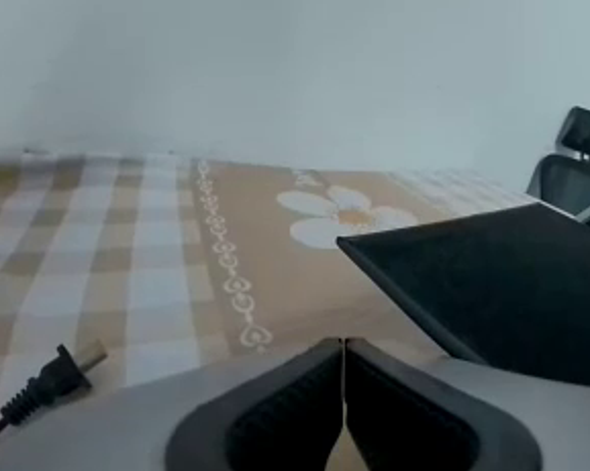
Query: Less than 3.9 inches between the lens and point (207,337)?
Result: no
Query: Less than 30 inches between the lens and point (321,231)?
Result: yes
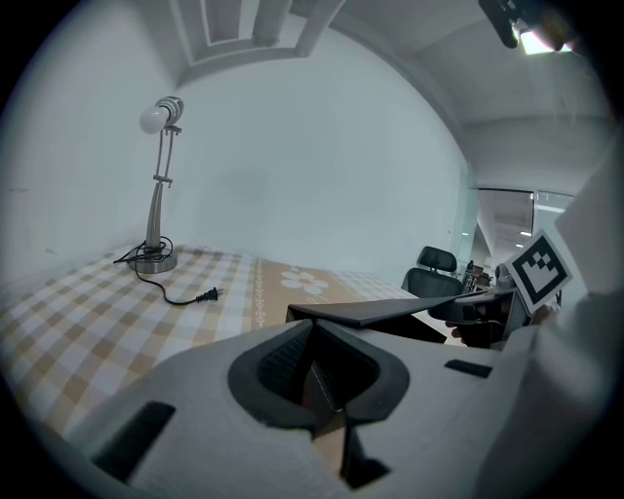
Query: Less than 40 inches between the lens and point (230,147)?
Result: yes
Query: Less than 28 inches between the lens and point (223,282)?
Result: yes
